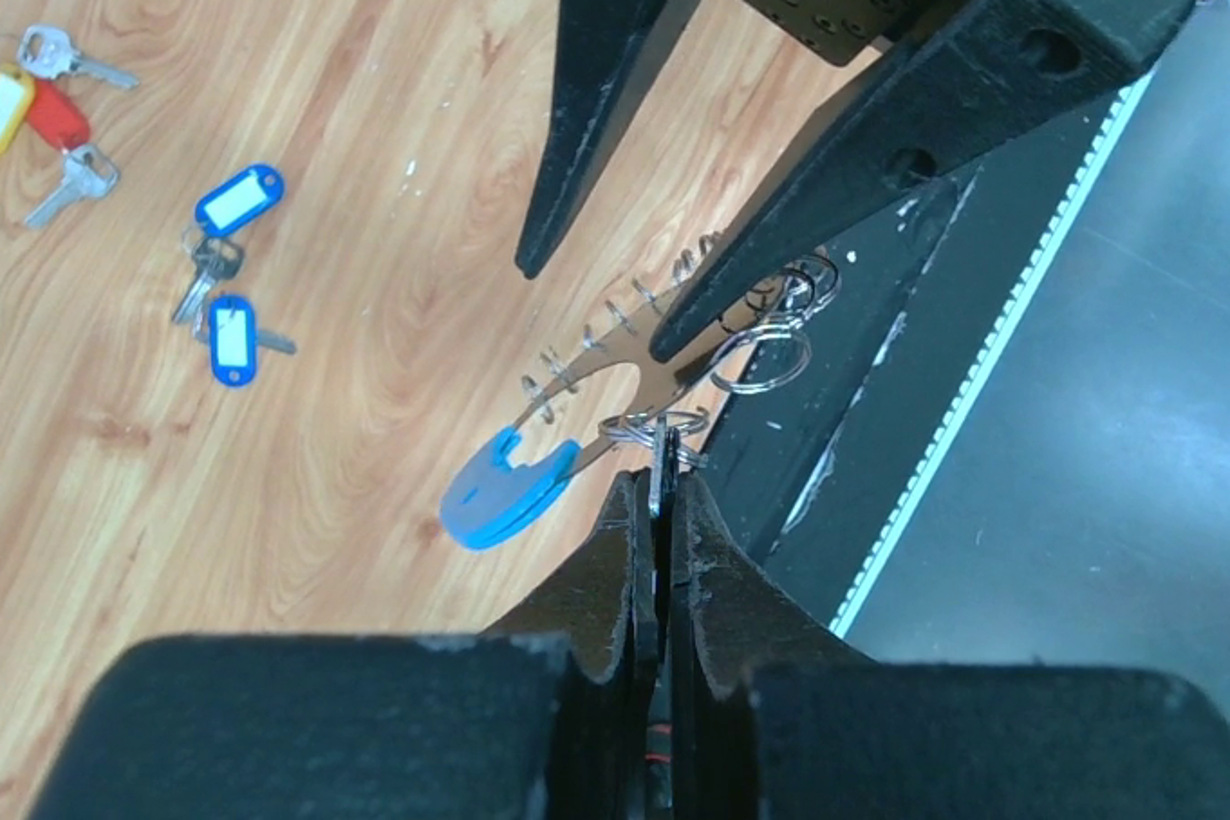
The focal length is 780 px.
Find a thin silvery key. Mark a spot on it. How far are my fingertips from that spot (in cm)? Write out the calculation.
Where the fingertips would meet: pixel (662, 487), depth ≈ 14.9 cm
Thin silvery key: pixel (217, 253), depth ≈ 40.5 cm
Ahead = object depth - fingertip depth = 40.5 - 14.9 = 25.6 cm
Right of the fingertips ≈ -23.5 cm
Down from the fingertips ≈ -9.2 cm
Total distance = sqrt(ahead^2 + right^2 + down^2) = sqrt(25.6^2 + (-23.5)^2 + (-9.2)^2) = 35.9 cm
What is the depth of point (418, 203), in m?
0.417
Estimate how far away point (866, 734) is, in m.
0.031
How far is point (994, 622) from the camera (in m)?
0.484
